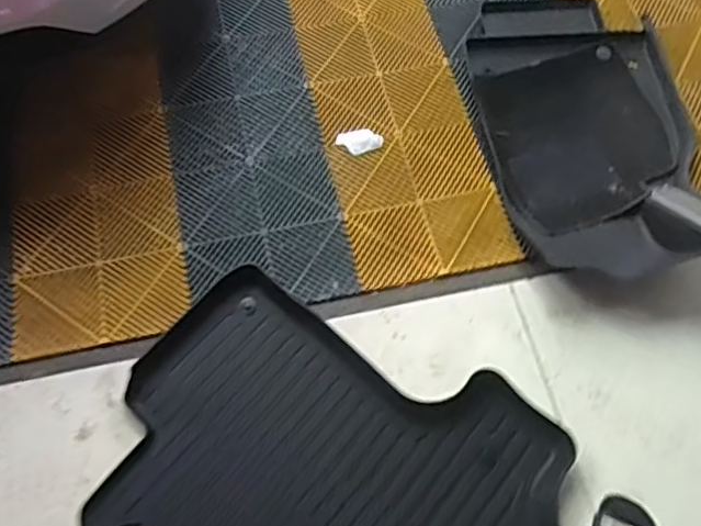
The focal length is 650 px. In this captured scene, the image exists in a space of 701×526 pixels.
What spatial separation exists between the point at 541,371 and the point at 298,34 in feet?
3.412

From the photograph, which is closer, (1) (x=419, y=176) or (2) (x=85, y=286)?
(2) (x=85, y=286)

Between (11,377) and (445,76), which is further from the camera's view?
(445,76)

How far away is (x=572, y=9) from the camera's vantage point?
1.813 m

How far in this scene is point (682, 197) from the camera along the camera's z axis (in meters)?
1.618

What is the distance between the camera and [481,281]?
155.2 cm

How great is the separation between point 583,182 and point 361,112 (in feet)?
1.867

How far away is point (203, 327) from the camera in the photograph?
1447 millimetres

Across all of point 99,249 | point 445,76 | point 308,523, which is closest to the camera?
point 308,523

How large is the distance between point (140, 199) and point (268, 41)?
561 mm

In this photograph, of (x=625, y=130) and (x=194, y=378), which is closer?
(x=194, y=378)

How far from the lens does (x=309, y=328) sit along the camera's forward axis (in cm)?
149.5

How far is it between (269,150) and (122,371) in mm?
627

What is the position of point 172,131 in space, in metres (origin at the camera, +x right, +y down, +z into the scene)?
(-0.455, -0.338, 1.607)

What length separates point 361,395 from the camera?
146.4cm

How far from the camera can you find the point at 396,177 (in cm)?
163.8

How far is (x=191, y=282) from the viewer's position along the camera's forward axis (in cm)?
149.8

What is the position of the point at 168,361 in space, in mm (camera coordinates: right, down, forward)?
(-395, 205, 1416)

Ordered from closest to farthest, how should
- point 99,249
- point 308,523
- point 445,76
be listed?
point 308,523, point 99,249, point 445,76

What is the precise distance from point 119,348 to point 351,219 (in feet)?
2.006

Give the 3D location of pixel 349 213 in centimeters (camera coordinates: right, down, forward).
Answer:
(-0.7, -12.7, 160.1)

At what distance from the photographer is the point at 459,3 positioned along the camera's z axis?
180.3 cm

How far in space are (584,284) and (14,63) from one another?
4.598ft
